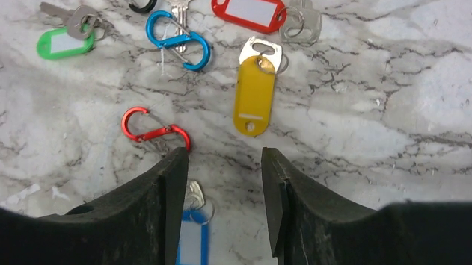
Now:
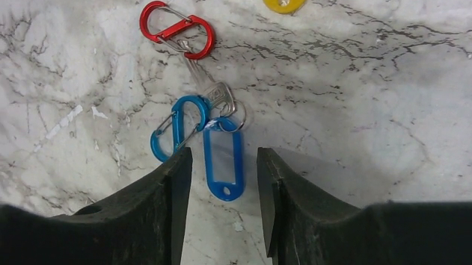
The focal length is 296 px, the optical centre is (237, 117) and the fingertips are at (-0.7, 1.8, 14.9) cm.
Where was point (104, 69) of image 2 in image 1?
[73, 154]
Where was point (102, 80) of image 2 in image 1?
[69, 164]
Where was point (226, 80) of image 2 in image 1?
[197, 179]
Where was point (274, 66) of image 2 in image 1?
[239, 173]
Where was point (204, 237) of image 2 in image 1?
out of view
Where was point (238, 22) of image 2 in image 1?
[212, 135]
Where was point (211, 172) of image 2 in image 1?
[179, 256]
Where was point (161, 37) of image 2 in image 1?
[142, 138]
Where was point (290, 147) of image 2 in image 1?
[249, 237]
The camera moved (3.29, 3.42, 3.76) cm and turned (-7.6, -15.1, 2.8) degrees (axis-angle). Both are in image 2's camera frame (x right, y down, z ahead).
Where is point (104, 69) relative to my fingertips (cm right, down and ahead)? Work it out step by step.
Match in image 1: (73, 154)
Lens distortion: small
With the camera's turn undone = (73, 154) rotated by (7.6, 15.1, -2.8) degrees = (166, 118)
Shift in x = 166 − 104 = 62 px
Pixels from centre = 166 − 237 = -71 px
Depth = (focal length × move right − pixels from centre × move ahead) ÷ shift = (296 × 3.29 − (-71) × 3.76) ÷ 62 = (973.84 − (-266.96)) ÷ 62 = 1240.8 ÷ 62 = 20.0 cm
Right of the camera = (x − centre x) × depth ÷ focal length = (104 − 237) × 20.0 ÷ 296 = -9.0 cm
Down from the camera = (y − centre y) × depth ÷ focal length = (69 − 117) × 20.0 ÷ 296 = -3.2 cm
From the fingertips = (right, down, depth) − fingertips = (-9.0, -3.2, 20.0) − (-0.7, 1.8, 14.9) = (-8.3, -5.0, 5.1) cm
Between the fingers? no
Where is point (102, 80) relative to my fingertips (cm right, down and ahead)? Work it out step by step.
Match in image 1: (69, 164)
Lens distortion: small
With the camera's turn undone = (69, 164) rotated by (7.6, 15.1, -2.8) degrees = (163, 127)
Shift in x = 163 − 102 = 61 px
Pixels from centre = 163 − 237 = -74 px
Depth = (focal length × move right − pixels from centre × move ahead) ÷ shift = (296 × 3.29 − (-74) × 3.76) ÷ 61 = (973.84 − (-278.24)) ÷ 61 = 1252.08 ÷ 61 = 20.5 cm
Right of the camera ≈ -9.5 cm
Down from the camera ≈ -2.5 cm
From the fingertips = (right, down, depth) − fingertips = (-9.5, -2.5, 20.5) − (-0.7, 1.8, 14.9) = (-8.8, -4.3, 5.6) cm
Between the fingers? no
